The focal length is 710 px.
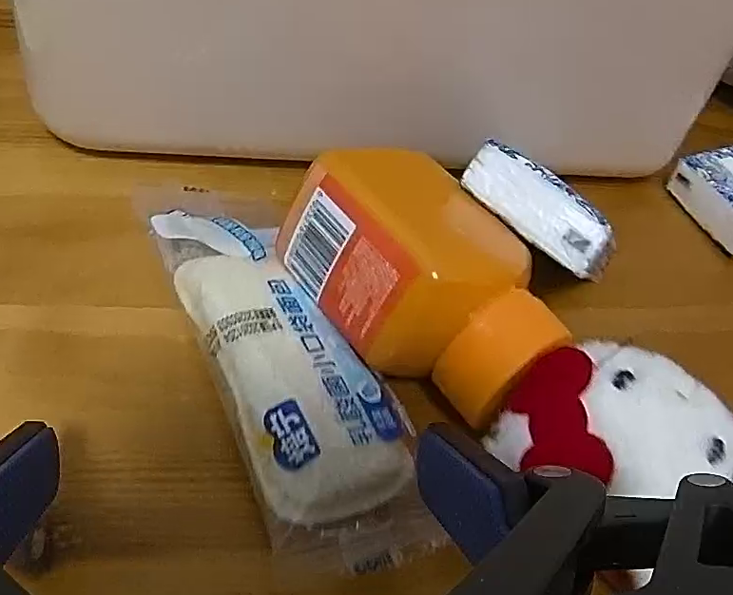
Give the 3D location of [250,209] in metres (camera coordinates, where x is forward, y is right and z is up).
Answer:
(0.231, -0.038, 0.029)

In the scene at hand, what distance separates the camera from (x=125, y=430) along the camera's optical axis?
177 millimetres

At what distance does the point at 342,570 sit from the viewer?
16.5 cm

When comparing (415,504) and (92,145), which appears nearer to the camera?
(415,504)

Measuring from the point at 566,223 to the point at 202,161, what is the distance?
5.21 inches

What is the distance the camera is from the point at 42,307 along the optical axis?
0.20 meters

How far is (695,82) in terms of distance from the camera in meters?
0.25

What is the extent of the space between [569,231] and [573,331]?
1.91 inches

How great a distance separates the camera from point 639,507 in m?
0.10

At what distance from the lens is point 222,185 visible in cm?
24.6

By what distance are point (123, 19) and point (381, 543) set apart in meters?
0.17

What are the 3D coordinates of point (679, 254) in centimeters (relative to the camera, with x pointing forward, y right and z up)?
(28.1, 13.4, 1.7)

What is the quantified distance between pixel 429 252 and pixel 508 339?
0.03 meters

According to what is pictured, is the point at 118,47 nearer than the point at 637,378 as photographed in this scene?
No

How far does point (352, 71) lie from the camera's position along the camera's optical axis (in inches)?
8.71

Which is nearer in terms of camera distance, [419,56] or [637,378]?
[637,378]

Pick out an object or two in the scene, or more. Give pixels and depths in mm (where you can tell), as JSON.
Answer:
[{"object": "clear-wrapped snack packet", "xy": [290, 366]}, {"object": "orange bottle", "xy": [395, 271], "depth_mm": 179}]

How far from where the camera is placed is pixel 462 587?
7.4cm
